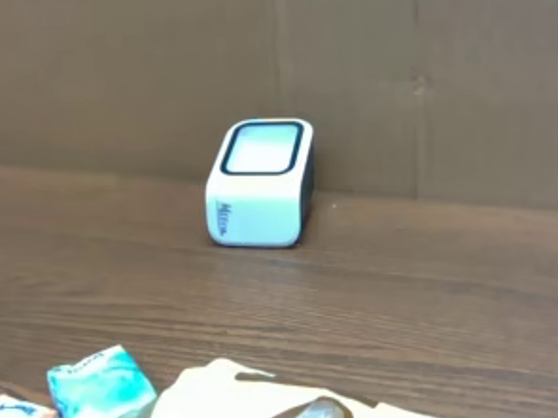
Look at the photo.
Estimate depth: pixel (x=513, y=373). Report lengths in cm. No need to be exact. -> 38 cm
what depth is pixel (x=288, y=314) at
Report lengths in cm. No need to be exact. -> 46 cm
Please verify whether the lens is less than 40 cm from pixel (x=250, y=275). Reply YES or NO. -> NO
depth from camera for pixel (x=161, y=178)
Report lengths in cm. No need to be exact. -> 77 cm
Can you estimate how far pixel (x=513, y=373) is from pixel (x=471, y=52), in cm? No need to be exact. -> 31 cm
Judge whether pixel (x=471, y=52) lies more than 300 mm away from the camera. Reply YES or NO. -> YES
